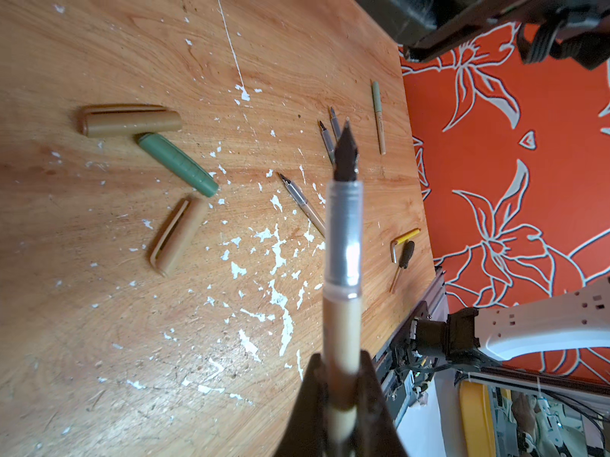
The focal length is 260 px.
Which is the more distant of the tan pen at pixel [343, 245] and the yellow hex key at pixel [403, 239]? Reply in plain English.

As for the tan pen at pixel [343, 245] and the yellow hex key at pixel [403, 239], the farther away is the yellow hex key.

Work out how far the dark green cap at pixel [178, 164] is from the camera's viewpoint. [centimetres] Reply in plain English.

From where the picture was taken, the dark green cap at pixel [178, 164] is about 20.2cm away.

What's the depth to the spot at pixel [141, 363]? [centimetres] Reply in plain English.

The distance between the lens and the spot at pixel [141, 363] is 18.4cm.

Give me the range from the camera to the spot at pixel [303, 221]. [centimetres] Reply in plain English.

The range from the camera to the spot at pixel [303, 221] is 31.0cm.

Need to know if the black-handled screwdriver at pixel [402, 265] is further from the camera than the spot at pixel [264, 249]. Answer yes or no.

Yes

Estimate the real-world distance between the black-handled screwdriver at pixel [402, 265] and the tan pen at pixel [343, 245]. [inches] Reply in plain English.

The actual distance between the black-handled screwdriver at pixel [402, 265] and the tan pen at pixel [343, 245] is close to 18.5in.

